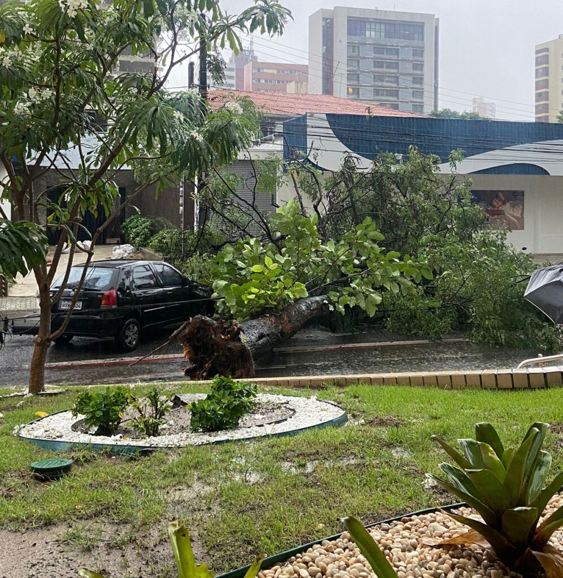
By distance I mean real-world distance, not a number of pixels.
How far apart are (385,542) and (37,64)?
5.85m

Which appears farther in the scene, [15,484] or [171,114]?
[171,114]

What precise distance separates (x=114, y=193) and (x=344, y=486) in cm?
552

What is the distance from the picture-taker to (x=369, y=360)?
12.4m

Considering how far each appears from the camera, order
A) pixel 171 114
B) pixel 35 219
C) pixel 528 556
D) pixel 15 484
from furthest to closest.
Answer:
pixel 35 219 → pixel 171 114 → pixel 15 484 → pixel 528 556

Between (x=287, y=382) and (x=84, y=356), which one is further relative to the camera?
(x=84, y=356)

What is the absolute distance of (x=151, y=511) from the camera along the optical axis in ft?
11.9

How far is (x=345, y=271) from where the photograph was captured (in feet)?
42.3

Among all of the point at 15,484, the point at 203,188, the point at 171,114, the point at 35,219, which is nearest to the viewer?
the point at 15,484

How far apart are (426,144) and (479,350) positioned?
1676cm

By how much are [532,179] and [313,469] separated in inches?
1265

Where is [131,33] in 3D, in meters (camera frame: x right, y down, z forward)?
(-1.38, -2.35, 6.57)

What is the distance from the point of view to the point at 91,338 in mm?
14336

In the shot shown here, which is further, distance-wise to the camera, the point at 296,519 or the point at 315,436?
the point at 315,436

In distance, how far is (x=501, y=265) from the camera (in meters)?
13.9

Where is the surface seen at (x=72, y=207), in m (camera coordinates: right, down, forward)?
(-2.29, -0.90, 7.85)

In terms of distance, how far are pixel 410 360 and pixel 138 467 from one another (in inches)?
333

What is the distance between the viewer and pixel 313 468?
432cm

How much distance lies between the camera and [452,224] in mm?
16828

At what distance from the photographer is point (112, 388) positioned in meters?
7.26

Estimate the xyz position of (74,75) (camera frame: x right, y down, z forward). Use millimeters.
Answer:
(-2035, -2093, 7020)

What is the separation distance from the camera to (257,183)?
59.1 ft

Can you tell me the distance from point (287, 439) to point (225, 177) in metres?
12.2
